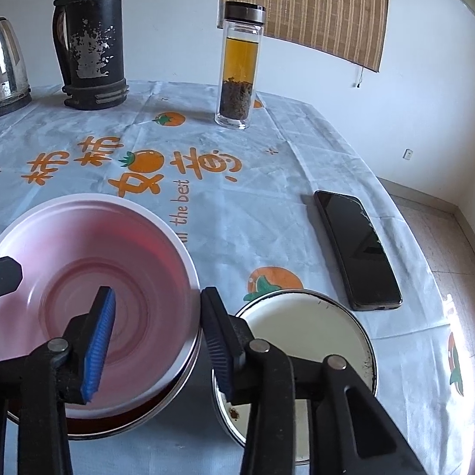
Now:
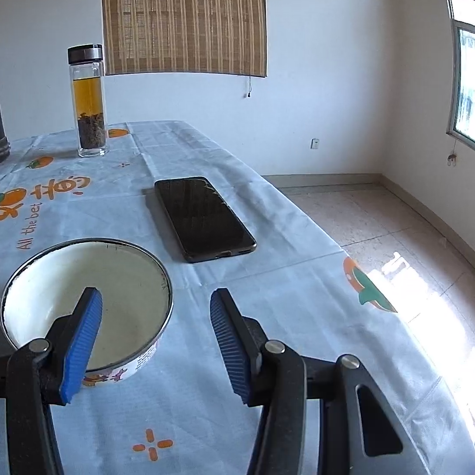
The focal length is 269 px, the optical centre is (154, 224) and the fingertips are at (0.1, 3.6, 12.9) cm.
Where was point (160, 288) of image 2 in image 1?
[363, 367]
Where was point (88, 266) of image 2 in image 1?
[291, 316]
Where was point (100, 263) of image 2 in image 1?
[302, 315]
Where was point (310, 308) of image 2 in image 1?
[422, 380]
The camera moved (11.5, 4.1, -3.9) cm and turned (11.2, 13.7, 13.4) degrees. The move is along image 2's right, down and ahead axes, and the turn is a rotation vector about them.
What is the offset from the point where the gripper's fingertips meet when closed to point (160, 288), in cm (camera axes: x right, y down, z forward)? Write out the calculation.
Match in image 1: (363, 367)
Lens distortion: too large to triangulate
Estimated depth ≈ 16.1 cm
Right of the camera = (x − centre x) × depth ÷ focal length = (160 − 154) × 16.1 ÷ 269 = 0.4 cm
Down from the camera = (y − centre y) × depth ÷ focal length = (288 − 224) × 16.1 ÷ 269 = 3.8 cm
From the fingertips = (right, down, depth) − fingertips = (0.4, 3.8, 16.1) − (0.1, 3.6, 12.9) = (0.3, 0.2, 3.2) cm
Between the fingers? no
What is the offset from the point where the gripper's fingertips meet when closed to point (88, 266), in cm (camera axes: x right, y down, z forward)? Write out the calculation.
Match in image 1: (291, 316)
Lens distortion: too large to triangulate
Estimated depth ≈ 19.3 cm
Right of the camera ≈ -4.9 cm
Down from the camera ≈ 3.1 cm
From the fingertips = (right, down, depth) − fingertips = (-4.9, 3.1, 19.3) − (0.1, 3.6, 12.9) = (-5.0, -0.5, 6.4) cm
Between the fingers? no
